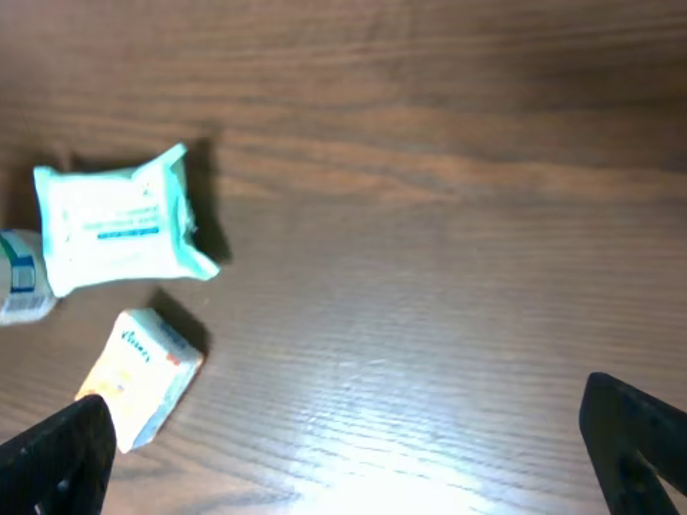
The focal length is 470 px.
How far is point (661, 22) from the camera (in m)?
0.217
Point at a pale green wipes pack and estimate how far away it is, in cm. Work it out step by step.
Pixel: (115, 213)
Endpoints: (117, 170), (133, 277)
Apparent size = sqrt((133 - 117)**2 + (277 - 170)**2) = 108 px
Physical size ~ 6.7 cm
Depth = focal length * physical size / apparent size = 470 * 6.7 / 108 = 29.2 cm
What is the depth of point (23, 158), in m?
0.344
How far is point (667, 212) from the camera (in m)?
0.216
